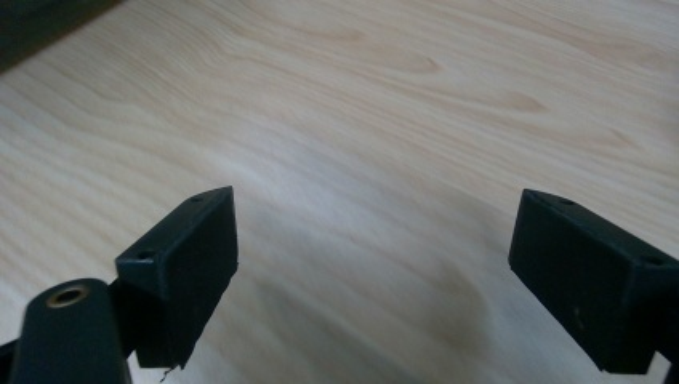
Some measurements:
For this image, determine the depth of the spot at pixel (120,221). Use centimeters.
12.4 centimetres
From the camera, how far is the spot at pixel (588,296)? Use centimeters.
7.0 centimetres
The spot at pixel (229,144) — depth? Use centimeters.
14.2 centimetres
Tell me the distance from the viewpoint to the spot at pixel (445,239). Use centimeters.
12.1 centimetres
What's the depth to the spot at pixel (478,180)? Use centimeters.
13.4 centimetres
